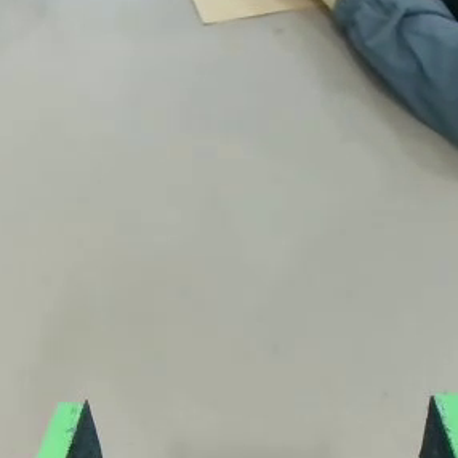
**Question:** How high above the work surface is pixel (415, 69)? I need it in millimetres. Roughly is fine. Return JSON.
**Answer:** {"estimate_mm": 50}

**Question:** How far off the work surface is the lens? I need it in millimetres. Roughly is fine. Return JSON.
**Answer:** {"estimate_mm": 420}

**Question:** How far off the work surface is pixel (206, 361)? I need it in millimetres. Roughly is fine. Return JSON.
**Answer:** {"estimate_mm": 0}

